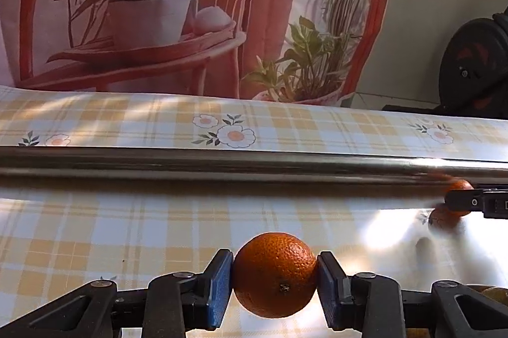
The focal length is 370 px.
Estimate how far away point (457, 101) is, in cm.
130.1
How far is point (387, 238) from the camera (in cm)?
30.3
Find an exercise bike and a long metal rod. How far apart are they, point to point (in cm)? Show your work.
Exercise bike: pixel (494, 63), depth: about 110.1 cm
Long metal rod: pixel (109, 163), depth: about 28.4 cm
Offset in the image plane: about 97.9 cm
Depth offset = 110.1 - 28.4 = 81.7 cm
Distance = sqrt(offset in the image plane^2 + depth offset^2) = sqrt(97.9^2 + 81.7^2) = 127.5 cm
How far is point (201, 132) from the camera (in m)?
0.373
